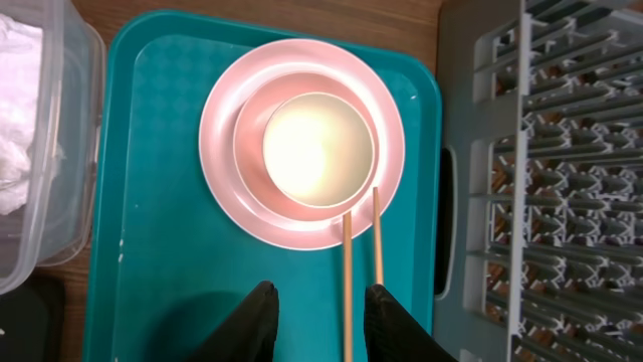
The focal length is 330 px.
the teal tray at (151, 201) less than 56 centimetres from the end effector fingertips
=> Yes.
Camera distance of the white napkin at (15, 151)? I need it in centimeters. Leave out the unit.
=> 22.4
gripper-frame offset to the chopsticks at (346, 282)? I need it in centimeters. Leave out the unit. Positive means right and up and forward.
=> [2.1, -13.6, 15.2]
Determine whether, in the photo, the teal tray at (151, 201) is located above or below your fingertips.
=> Above.
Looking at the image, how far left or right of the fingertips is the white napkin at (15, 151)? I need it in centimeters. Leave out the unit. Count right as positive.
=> -21.3
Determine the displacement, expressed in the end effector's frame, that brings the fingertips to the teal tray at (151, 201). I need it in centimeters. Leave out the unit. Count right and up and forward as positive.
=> [-14.3, -6.2, 16.6]
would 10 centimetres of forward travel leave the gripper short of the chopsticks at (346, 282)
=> Yes.
